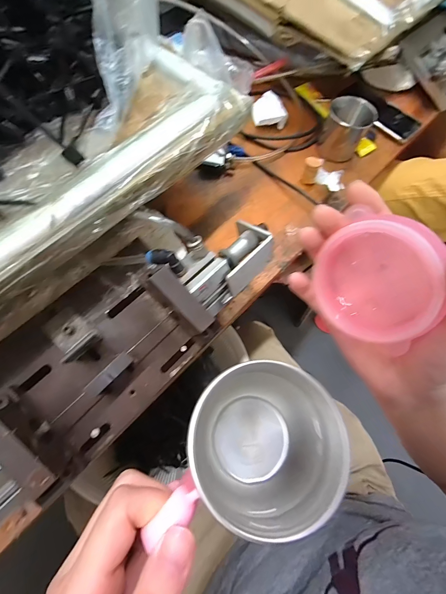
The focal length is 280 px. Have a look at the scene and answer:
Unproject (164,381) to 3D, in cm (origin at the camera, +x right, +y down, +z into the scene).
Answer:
(-6.5, 9.5, 30.9)

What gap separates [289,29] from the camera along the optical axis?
0.439 metres

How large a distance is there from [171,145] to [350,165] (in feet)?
1.205

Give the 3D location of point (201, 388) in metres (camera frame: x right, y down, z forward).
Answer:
(-0.046, 0.194, 0.587)

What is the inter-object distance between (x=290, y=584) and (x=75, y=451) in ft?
0.782

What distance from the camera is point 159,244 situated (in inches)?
13.79

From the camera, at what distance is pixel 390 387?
0.195m

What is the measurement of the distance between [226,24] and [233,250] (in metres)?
0.522

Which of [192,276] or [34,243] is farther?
[192,276]

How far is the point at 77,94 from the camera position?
28.0 cm

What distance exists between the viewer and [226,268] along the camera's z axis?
0.943 ft

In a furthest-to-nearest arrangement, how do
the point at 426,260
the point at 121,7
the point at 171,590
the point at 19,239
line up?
the point at 121,7
the point at 19,239
the point at 426,260
the point at 171,590

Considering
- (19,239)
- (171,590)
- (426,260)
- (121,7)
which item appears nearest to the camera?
(171,590)

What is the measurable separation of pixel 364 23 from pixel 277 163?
23.7cm

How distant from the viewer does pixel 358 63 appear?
40.0 centimetres

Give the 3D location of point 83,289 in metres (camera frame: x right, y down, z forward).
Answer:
(-0.151, -0.008, 0.298)

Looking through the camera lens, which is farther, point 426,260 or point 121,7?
point 121,7

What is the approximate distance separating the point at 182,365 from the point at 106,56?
1.007ft

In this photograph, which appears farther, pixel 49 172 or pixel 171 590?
pixel 49 172

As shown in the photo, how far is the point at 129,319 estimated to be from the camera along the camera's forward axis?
0.308 metres

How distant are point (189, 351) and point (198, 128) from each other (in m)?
0.240

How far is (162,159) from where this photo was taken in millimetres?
266

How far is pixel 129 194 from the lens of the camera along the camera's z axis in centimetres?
25.5
